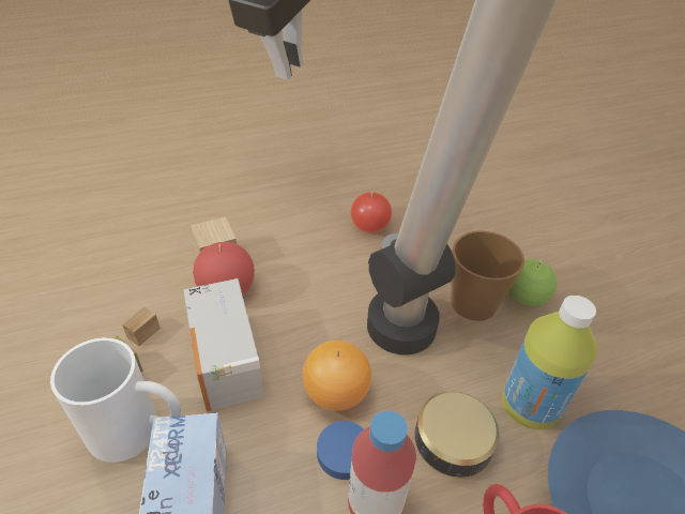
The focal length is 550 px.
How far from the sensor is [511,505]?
1.500 ft

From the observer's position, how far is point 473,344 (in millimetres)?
690

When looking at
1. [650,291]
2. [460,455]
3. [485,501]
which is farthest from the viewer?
[650,291]

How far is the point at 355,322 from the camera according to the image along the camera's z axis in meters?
0.709

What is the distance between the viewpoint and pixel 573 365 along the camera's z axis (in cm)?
52.5

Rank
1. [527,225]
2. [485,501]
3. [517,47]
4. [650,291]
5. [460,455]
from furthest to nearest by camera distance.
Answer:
[527,225] → [650,291] → [460,455] → [485,501] → [517,47]

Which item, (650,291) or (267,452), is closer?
(267,452)

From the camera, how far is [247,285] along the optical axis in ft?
2.317

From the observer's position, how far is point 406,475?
1.501ft

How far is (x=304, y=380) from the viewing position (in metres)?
0.594

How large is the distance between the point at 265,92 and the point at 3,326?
2.268 feet

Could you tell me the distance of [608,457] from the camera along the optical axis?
0.581 metres

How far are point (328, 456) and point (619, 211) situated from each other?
25.32 inches

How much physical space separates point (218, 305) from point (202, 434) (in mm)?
160

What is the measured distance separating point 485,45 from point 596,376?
1.488 ft

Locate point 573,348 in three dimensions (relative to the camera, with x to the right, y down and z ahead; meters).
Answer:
(0.221, 0.088, 0.522)

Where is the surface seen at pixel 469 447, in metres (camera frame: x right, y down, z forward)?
(0.128, 0.192, 0.552)

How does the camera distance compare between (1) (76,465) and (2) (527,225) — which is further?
(2) (527,225)

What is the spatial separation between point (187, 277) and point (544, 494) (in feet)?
1.682

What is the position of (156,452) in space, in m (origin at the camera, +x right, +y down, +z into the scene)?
(-0.170, 0.179, 0.498)

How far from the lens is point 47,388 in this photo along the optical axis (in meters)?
0.625

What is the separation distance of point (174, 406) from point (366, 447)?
20.4cm

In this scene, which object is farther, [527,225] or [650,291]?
[527,225]
